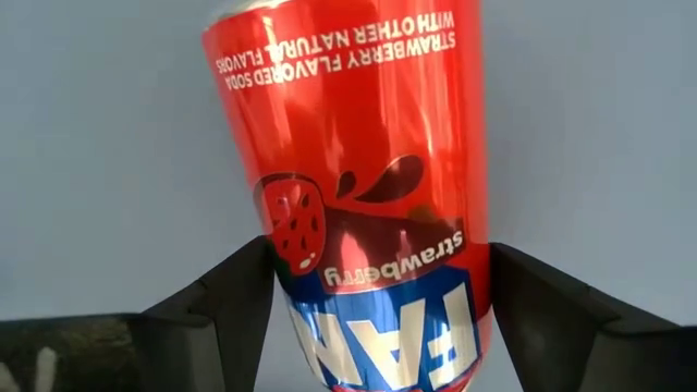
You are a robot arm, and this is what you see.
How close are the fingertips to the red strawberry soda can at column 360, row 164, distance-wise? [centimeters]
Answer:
4.5 centimeters
